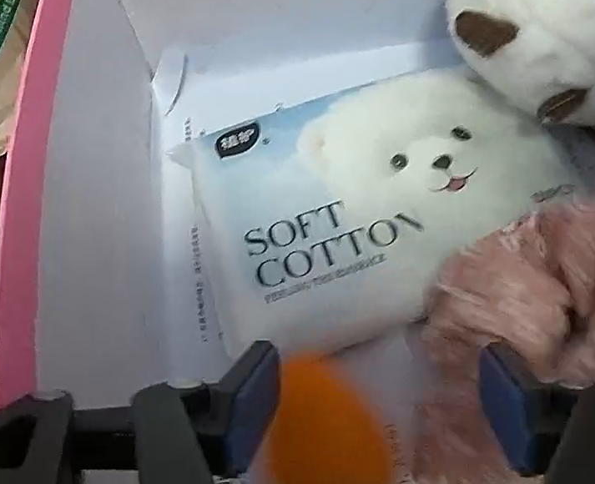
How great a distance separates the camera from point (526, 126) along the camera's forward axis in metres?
0.22

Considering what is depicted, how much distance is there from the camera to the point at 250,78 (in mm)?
262

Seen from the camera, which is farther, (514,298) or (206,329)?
(206,329)

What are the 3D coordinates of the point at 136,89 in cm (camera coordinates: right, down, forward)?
(-6.4, -5.8, 23.3)

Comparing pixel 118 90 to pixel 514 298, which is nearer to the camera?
pixel 514 298

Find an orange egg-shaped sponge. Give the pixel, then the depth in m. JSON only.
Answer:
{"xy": [329, 440], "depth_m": 0.174}

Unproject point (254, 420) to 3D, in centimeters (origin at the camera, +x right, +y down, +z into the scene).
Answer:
(-0.9, 3.7, 12.6)

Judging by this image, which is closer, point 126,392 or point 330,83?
point 126,392

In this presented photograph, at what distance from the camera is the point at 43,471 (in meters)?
0.08

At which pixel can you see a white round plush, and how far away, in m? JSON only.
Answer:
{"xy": [554, 22], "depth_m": 0.178}

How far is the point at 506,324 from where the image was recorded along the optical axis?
0.568ft

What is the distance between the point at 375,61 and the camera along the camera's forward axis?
25.8cm

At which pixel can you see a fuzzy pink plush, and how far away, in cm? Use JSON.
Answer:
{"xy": [571, 298], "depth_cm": 17.3}

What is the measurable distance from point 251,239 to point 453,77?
0.10 m

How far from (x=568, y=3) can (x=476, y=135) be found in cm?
5.9

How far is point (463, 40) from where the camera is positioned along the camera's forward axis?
0.634ft

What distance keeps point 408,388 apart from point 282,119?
10.8cm

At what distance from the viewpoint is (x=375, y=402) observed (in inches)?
7.73

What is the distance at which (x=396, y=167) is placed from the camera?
0.702 feet

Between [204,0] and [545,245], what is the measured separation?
156 mm

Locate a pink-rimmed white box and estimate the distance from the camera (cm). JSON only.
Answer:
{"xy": [37, 164], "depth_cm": 14.1}
